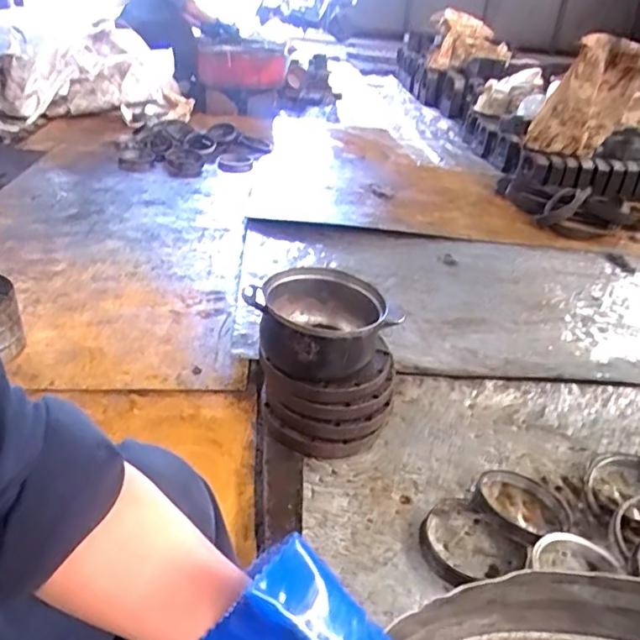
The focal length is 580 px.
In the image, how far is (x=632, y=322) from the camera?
168.1 cm

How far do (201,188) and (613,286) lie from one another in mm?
1585

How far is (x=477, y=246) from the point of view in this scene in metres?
2.015

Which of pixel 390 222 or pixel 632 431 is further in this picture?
pixel 390 222

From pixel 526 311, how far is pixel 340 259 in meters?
0.596

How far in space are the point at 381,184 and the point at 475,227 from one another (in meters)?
0.461

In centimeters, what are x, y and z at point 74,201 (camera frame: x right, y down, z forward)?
(-90.1, -43.6, 211.1)

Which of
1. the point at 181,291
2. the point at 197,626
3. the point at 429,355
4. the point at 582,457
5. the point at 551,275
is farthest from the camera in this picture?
the point at 551,275

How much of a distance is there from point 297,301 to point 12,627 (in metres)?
0.845

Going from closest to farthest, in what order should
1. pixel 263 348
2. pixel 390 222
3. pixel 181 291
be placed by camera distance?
pixel 263 348
pixel 181 291
pixel 390 222

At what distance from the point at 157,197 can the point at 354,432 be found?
1440mm

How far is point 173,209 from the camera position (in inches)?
81.11

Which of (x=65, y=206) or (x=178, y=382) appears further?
(x=65, y=206)

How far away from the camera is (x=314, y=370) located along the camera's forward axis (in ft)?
3.272

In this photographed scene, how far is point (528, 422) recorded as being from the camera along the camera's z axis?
3.981 feet

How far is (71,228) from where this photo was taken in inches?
74.15

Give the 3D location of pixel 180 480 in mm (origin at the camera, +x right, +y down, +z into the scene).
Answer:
(-107, 123, 442)

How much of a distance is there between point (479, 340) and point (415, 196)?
1019mm

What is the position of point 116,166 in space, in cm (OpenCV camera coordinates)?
(-90.5, -68.1, 255.9)

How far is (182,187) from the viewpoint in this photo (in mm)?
2370

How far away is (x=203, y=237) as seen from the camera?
192.5 cm

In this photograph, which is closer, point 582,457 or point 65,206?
point 582,457

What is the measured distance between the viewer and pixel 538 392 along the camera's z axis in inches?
49.55
